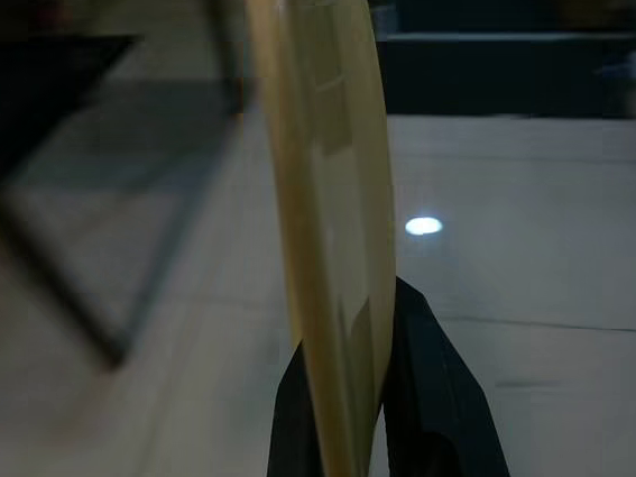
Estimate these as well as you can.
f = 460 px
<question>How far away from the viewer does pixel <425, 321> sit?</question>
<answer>~7.9 centimeters.</answer>
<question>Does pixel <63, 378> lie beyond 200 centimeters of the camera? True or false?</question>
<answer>False.</answer>
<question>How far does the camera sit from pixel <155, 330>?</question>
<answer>~87.8 centimeters.</answer>
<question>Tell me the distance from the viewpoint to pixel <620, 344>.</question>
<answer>~80.7 centimeters.</answer>
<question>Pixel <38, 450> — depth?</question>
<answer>~75.6 centimeters.</answer>
